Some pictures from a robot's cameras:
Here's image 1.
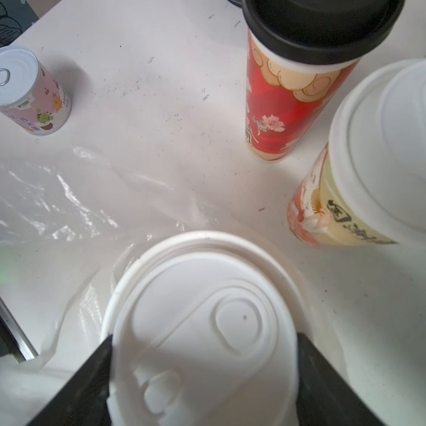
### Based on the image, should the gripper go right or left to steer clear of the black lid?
left

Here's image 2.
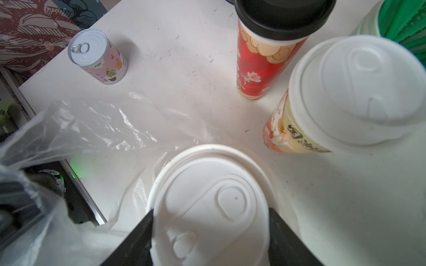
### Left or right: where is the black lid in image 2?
right

